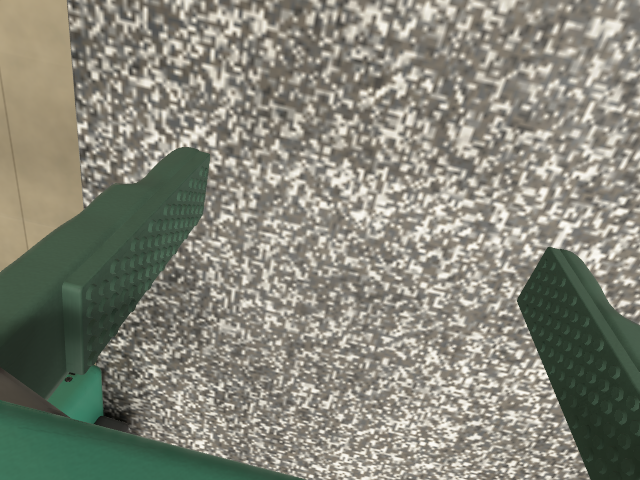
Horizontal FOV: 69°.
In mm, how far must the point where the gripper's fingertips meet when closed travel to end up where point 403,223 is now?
82

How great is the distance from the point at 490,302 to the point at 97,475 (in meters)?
0.226

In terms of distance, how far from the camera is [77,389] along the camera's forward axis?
0.909 ft

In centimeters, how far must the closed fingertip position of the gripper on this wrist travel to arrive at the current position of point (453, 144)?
8.0

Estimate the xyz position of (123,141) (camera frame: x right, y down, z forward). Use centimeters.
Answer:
(-9.2, -4.6, 21.9)

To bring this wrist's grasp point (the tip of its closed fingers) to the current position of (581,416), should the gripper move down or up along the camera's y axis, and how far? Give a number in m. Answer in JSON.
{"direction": "down", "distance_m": 0.043}

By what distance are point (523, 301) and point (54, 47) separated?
1.208m

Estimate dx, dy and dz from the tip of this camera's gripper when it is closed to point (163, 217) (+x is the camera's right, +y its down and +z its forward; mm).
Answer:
(-53, -2, -34)

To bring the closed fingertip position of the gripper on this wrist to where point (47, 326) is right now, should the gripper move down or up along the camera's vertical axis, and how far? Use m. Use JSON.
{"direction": "down", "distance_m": 0.017}

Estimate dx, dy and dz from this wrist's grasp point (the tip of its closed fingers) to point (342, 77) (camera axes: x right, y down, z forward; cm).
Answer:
(-0.6, -6.5, 4.8)

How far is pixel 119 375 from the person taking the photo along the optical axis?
0.300 meters

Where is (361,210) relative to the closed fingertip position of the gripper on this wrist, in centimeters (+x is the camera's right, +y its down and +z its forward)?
(0.4, -1.1, 7.7)

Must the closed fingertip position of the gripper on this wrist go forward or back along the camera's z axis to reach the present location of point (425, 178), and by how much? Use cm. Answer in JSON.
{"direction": "forward", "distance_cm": 6.6}

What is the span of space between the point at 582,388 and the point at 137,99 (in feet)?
0.654

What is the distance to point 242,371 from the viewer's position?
0.936 feet

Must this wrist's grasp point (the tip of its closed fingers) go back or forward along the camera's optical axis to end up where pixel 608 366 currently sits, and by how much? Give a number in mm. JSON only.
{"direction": "back", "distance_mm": 44}

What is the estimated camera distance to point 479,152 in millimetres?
202

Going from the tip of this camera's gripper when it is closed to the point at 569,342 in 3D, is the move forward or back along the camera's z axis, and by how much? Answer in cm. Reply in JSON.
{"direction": "back", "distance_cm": 2.8}

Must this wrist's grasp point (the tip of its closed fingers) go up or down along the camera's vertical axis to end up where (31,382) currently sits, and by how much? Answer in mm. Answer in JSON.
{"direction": "down", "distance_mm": 27}

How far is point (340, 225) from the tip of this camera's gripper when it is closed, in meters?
0.083
